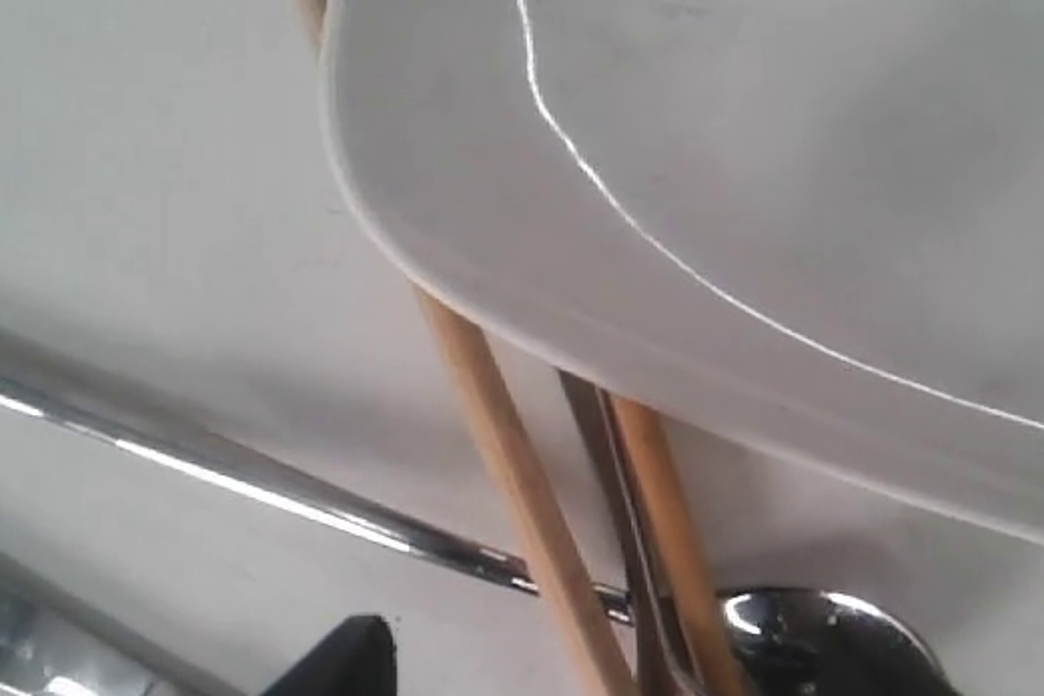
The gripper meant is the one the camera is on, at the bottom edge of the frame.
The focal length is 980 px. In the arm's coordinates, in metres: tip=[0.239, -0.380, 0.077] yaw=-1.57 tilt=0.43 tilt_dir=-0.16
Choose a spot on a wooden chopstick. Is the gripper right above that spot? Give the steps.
Wooden chopstick: at (686, 566)
Going straight down, the gripper lands at: (589, 641)
Gap right in the image: about 0.016 m
Gap up in the image: about 0.011 m
Image right, in the arm's axes = (cos(yaw), sin(yaw)) = (cos(-1.57), sin(-1.57)) = (0.001, -1.000)
Image up, in the arm's axes = (-sin(yaw), cos(yaw)) = (1.000, 0.001)
Move = gap right * image right + gap up * image up = 0.016 * (0.001, -1.000) + 0.011 * (1.000, 0.001) = (0.011, -0.016) m
New position = tip + move = (0.239, -0.380) + (0.011, -0.016) = (0.250, -0.396) m
Length of the move = sqrt(0.011^2 + (-0.016)^2) = 0.019 m
Lined up (within 0.02 m)? 0.019 < 0.02, so yes
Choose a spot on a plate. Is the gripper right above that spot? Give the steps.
Plate: at (904, 237)
Going straight down, the gripper lands at: (589, 641)
Gap right in the image: about 0.056 m
Gap up in the image: about 0.068 m
Image right, in the arm's axes = (cos(yaw), sin(yaw)) = (cos(-1.57), sin(-1.57)) = (0.001, -1.000)
Image up, in the arm's axes = (-sin(yaw), cos(yaw)) = (1.000, 0.001)
Move = gap right * image right + gap up * image up = 0.056 * (0.001, -1.000) + 0.068 * (1.000, 0.001) = (0.068, -0.056) m
New position = tip + move = (0.239, -0.380) + (0.068, -0.056) = (0.307, -0.436) m
Length of the move = sqrt(0.068^2 + (-0.056)^2) = 0.088 m
Lined up (within 0.02 m)? 0.088 >= 0.02, so no
